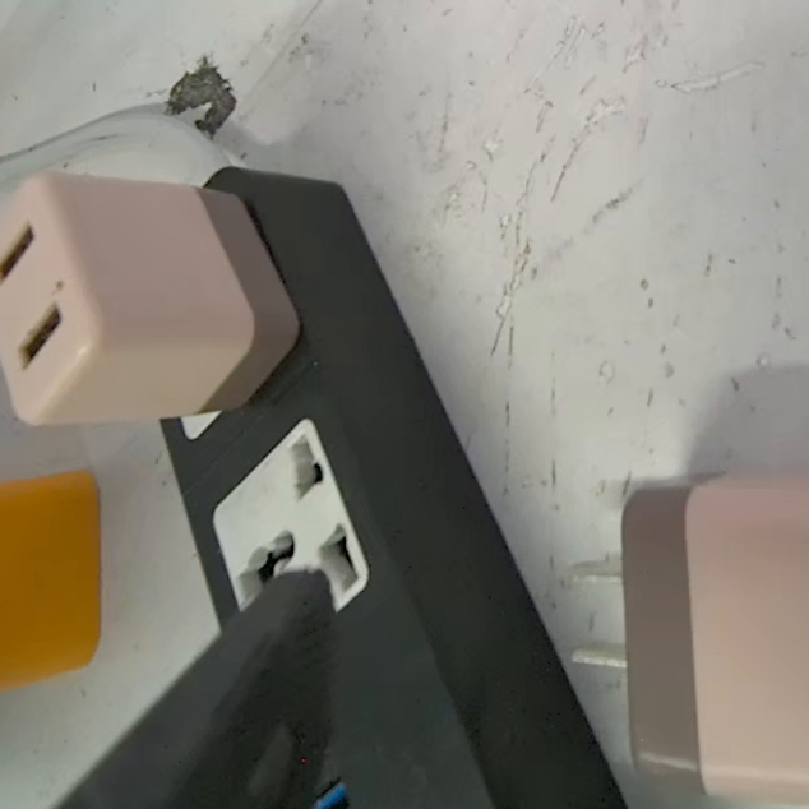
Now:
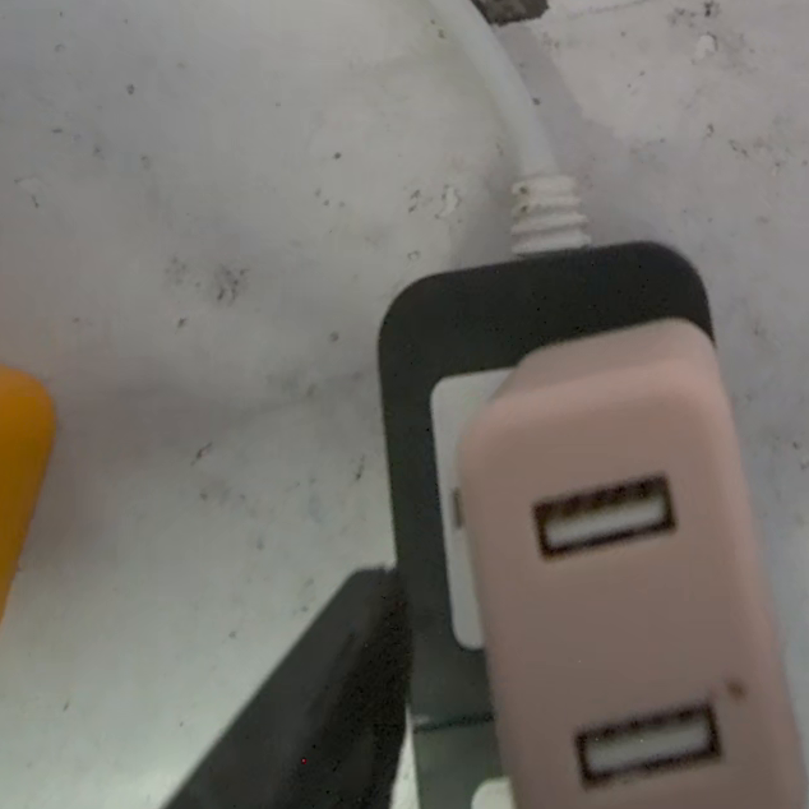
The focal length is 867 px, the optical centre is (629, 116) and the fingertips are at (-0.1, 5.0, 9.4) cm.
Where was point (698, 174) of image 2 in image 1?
[326, 132]
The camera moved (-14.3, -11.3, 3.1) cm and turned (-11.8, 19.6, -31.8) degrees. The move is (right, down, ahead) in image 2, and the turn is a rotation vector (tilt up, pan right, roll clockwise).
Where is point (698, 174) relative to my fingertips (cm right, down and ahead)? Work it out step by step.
In image 1: (326, 132)
Lens distortion: small
With the camera's turn undone = (326, 132) rotated by (11.8, -19.6, 31.8) degrees = (30, -357)
Parallax in x = 30 - 698 = -668 px
Pixels from centre = 30 - 629 = -599 px
Depth = (focal length * move right - pixels from centre * move ahead) / parallax = (867 * (-14.3) - (-599) * 3.1) / (-668) = (-12398.1 - (-1856.9)) / (-668) = -10541.2 / (-668) = 15.8 cm
Right of the camera = (x - centre x) * depth / focal length = (698 - 629) * 15.8 / 867 = 1.3 cm
Down from the camera = (y - centre y) * depth / focal length = (174 - 116) * 15.8 / 867 = 1.1 cm
From the fingertips = (right, down, depth) - fingertips = (1.3, 1.1, 15.8) - (-0.1, 5.0, 9.4) = (1.4, -3.9, 6.4) cm
If I closed now, would that point be between the fingertips? no
